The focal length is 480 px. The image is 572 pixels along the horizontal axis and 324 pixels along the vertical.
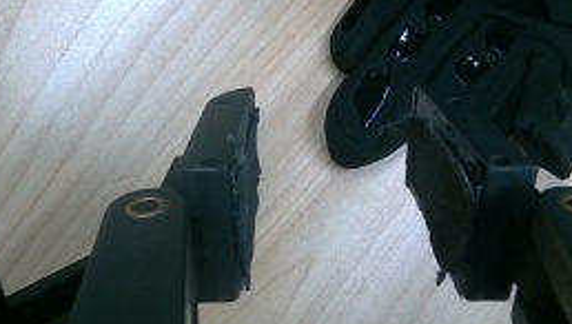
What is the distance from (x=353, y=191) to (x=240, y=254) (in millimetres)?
90

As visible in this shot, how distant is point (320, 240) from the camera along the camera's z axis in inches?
6.53

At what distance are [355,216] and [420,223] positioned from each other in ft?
0.079

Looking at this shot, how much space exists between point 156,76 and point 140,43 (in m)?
0.013

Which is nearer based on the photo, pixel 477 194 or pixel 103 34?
pixel 477 194

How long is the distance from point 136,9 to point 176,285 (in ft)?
0.435

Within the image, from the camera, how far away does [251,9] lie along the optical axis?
174 mm

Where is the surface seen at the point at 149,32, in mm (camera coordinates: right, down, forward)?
(-48, -45, 168)

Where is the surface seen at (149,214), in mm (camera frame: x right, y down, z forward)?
(-21, 8, 75)

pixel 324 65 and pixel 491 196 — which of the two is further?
pixel 324 65

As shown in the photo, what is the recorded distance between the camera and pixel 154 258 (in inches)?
2.60

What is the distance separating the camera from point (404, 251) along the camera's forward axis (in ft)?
0.557

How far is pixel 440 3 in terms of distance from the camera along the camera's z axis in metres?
0.171

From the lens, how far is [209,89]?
0.550ft

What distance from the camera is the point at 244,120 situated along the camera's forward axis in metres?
0.098

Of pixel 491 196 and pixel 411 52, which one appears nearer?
pixel 491 196

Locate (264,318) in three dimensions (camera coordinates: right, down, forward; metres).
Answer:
(-0.007, 0.051, 0.159)

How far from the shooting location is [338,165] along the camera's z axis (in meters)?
0.171

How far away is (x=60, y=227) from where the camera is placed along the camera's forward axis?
0.507 feet

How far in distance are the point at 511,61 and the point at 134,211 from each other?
0.148 metres
